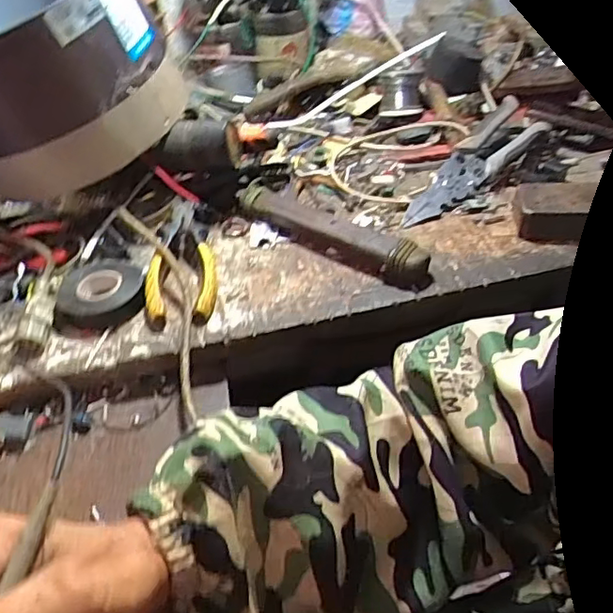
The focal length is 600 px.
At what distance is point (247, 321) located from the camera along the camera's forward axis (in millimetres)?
498

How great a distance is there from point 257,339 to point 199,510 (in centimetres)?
19.5

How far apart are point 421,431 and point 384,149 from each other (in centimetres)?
40.1

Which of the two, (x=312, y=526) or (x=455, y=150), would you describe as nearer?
(x=312, y=526)

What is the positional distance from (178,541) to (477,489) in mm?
222

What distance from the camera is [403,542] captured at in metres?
0.409

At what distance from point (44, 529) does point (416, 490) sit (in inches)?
9.61

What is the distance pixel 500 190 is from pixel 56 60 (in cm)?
43.3

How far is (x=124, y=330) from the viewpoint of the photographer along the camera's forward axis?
500mm

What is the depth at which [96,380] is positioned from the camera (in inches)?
18.80

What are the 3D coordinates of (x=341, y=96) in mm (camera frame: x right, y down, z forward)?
(45, -271, 773)

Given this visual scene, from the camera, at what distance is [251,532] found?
0.332 meters

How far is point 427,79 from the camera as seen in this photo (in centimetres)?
74.9

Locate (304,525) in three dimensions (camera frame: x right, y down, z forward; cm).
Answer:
(-0.1, 12.3, 33.8)

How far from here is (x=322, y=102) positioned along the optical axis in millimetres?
774

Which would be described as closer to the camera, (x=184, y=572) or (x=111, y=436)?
(x=184, y=572)

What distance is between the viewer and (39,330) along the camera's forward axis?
0.484m

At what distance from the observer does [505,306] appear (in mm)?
516

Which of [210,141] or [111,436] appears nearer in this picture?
[111,436]

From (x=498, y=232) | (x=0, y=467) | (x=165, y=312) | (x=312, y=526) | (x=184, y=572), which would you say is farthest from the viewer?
(x=498, y=232)

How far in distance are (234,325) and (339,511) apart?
0.626 feet

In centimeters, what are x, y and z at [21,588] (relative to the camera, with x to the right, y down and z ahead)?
(-11.6, 11.5, 24.5)

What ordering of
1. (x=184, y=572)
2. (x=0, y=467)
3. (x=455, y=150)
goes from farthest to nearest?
1. (x=455, y=150)
2. (x=0, y=467)
3. (x=184, y=572)
